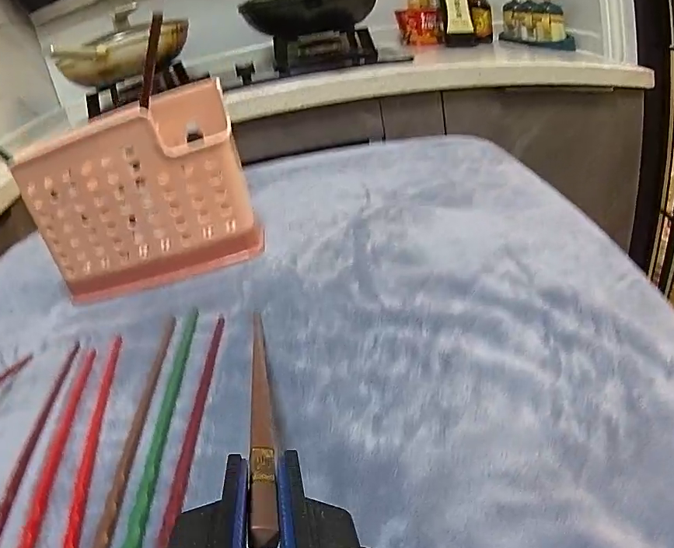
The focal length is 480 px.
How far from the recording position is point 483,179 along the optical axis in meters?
0.464

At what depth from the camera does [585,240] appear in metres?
0.344

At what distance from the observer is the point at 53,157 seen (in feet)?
1.042

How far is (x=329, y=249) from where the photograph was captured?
380 millimetres

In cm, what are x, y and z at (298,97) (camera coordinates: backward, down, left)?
(-79.6, -30.7, 5.9)

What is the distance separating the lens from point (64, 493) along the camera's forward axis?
20.7cm

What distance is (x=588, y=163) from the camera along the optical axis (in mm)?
941

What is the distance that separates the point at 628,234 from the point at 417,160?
0.830 m

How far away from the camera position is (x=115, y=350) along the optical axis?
1.013ft

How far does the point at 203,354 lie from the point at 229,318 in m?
0.036

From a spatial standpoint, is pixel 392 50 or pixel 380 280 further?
pixel 392 50

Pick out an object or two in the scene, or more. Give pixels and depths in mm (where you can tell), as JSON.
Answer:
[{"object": "holder", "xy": [137, 210], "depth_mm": 352}, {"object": "brown chopstick", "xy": [260, 397]}, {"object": "stove", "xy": [305, 65], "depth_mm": 950}]

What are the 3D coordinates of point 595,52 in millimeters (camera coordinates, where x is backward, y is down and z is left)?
(-978, -564, -648)

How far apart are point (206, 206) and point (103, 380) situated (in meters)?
0.155

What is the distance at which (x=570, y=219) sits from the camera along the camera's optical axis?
37.7cm

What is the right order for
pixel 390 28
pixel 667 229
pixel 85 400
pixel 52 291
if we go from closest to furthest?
pixel 85 400 → pixel 52 291 → pixel 667 229 → pixel 390 28

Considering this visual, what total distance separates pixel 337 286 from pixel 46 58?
1342 millimetres

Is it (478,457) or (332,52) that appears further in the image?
(332,52)
